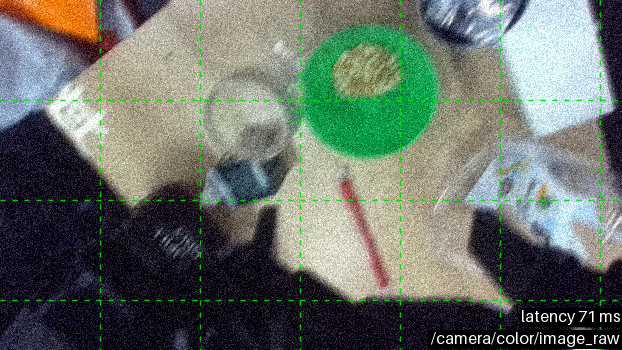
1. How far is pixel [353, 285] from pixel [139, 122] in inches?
18.8
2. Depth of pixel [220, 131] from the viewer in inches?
12.5
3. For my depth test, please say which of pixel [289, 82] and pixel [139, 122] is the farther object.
pixel [139, 122]
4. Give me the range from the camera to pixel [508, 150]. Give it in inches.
15.9
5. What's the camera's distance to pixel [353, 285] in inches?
26.9
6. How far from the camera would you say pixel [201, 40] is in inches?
19.4
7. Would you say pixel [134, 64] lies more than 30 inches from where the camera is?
No
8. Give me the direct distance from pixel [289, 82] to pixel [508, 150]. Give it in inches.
10.4
